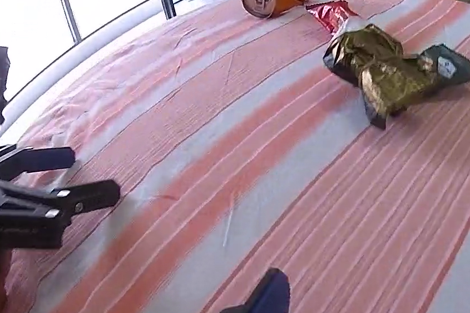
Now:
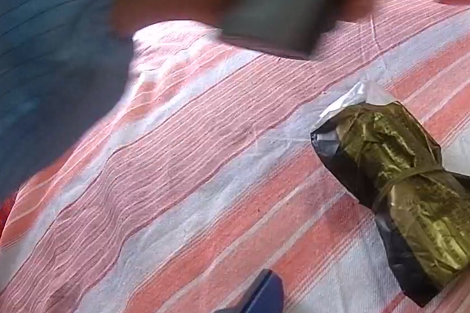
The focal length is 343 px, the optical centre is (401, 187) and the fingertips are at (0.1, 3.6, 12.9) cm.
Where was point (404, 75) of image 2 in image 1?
[233, 130]
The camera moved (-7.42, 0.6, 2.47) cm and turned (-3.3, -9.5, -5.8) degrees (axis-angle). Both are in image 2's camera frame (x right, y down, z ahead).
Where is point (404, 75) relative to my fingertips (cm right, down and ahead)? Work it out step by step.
In image 1: (233, 130)
Lens distortion: too large to triangulate
Depth by eye ≈ 19.7 cm
Right of the camera ≈ 0.2 cm
Down from the camera ≈ -6.7 cm
Offset = (right, down, depth) − fingertips = (0.2, -6.7, 19.7) − (0.1, 3.6, 12.9) = (0.1, -10.3, 6.8) cm
Between the fingers? no
